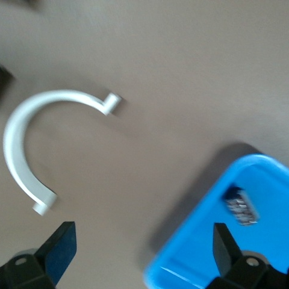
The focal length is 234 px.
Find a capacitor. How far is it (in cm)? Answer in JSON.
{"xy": [240, 206], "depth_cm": 30.2}
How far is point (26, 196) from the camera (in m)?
0.34
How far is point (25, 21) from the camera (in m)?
0.27
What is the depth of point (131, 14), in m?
0.27
